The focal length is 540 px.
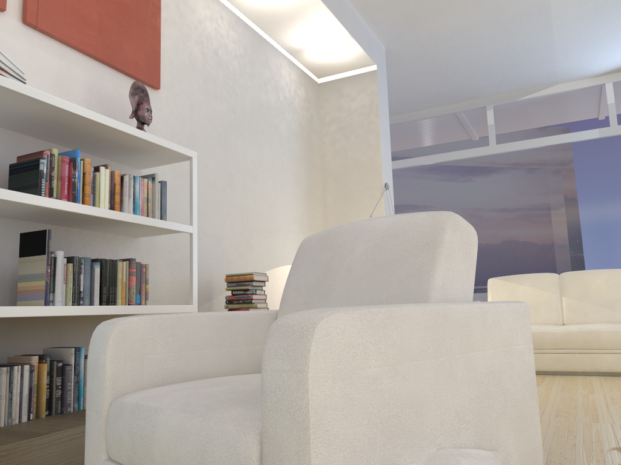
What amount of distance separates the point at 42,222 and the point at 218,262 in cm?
155

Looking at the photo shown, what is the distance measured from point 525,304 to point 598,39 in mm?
6035

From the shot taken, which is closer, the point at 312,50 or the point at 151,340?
the point at 151,340

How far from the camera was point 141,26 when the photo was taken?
357 centimetres

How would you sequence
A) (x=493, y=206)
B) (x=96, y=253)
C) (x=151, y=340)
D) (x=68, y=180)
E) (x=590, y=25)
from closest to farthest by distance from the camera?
(x=151, y=340) < (x=68, y=180) < (x=96, y=253) < (x=590, y=25) < (x=493, y=206)

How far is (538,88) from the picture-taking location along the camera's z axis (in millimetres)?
7582

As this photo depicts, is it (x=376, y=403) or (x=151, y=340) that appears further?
(x=151, y=340)

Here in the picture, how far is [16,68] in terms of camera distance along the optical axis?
2.38 metres

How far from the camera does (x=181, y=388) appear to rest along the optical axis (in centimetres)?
137

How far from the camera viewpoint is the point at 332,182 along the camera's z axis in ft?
19.6

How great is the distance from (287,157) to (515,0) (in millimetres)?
2777

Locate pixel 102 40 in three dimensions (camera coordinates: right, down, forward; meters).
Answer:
(-1.26, -1.16, 3.24)

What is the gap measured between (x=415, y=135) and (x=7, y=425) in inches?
318

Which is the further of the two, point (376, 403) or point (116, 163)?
point (116, 163)

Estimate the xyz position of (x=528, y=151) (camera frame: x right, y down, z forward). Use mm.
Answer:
(5782, -2147, 14263)

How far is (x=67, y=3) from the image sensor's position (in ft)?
9.94

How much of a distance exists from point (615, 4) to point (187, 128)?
460 centimetres

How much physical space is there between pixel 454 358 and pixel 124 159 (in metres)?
2.63

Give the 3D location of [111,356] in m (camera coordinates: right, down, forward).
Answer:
(-0.53, 0.33, 1.43)

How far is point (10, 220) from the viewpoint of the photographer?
264cm

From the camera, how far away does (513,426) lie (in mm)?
1295

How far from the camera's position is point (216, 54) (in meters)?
4.39

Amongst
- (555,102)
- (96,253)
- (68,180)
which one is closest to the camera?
(68,180)
